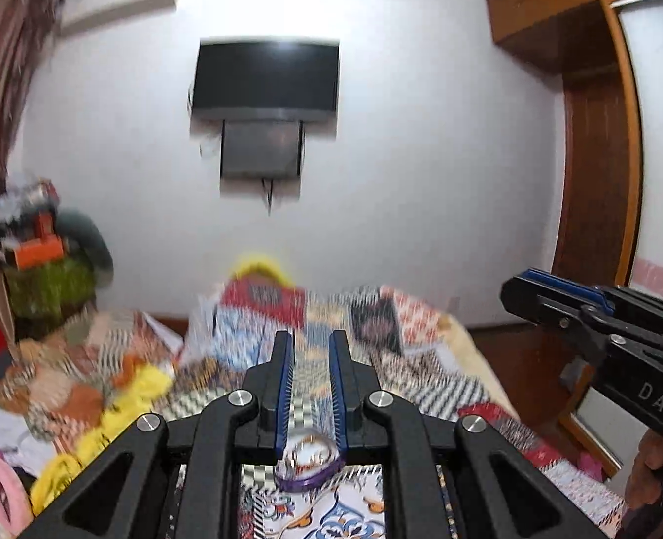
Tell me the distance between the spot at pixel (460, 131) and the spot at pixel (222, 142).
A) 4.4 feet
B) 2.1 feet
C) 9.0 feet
A
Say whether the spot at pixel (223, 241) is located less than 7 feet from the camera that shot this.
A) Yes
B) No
A
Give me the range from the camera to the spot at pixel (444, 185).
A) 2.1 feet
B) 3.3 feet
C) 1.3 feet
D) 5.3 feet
D
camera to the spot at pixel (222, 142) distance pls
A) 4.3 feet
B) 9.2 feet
A
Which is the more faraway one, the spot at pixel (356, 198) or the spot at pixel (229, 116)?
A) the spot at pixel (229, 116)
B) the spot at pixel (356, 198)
B
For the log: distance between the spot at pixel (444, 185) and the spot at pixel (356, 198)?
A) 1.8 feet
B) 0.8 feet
A
